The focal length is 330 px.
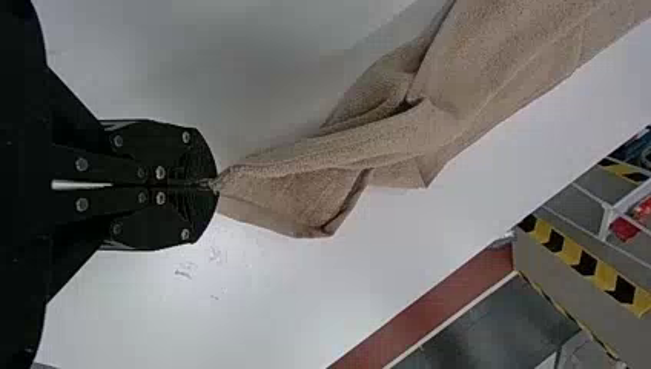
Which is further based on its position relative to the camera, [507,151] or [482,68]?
[507,151]

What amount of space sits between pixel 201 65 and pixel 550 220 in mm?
2326

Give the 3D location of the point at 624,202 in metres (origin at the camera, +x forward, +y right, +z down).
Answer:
(1.621, 1.441, 0.093)

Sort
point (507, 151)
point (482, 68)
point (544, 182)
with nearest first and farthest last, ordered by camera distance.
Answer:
point (482, 68)
point (507, 151)
point (544, 182)

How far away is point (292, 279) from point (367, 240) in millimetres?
96

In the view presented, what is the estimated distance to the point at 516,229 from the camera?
2196 mm

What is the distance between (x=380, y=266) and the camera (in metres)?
0.425

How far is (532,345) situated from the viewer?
4.295m

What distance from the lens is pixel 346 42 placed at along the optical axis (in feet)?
0.824

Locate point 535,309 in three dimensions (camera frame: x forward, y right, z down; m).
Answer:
(3.556, 2.201, 1.362)

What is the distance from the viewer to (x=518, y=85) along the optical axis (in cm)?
33.8

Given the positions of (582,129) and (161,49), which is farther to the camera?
(582,129)

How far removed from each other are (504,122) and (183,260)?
0.367 metres

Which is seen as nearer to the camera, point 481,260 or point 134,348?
point 134,348

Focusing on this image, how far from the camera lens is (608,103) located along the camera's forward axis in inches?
17.97

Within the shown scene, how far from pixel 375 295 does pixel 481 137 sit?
24.7cm

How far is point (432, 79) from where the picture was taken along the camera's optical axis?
0.291 m

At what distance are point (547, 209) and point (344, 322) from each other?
6.832ft

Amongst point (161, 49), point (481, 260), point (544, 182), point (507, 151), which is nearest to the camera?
point (161, 49)

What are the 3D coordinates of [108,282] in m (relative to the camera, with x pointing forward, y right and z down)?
(0.272, -0.183, 0.081)

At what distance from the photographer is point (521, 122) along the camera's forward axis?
394 mm

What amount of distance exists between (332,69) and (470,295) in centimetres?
279.1

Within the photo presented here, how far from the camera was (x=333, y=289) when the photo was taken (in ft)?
1.345
